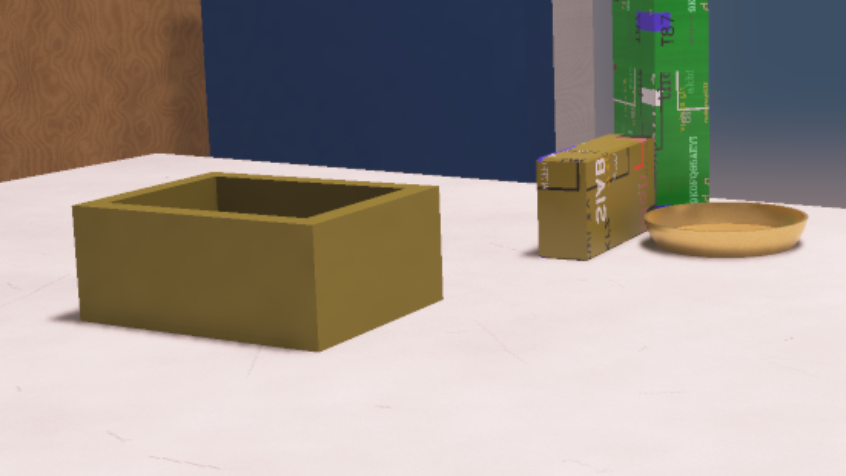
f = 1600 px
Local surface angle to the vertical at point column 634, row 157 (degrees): 0 degrees
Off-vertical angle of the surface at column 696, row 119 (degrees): 0 degrees
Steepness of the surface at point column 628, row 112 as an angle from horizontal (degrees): 90 degrees
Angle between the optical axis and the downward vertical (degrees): 79 degrees
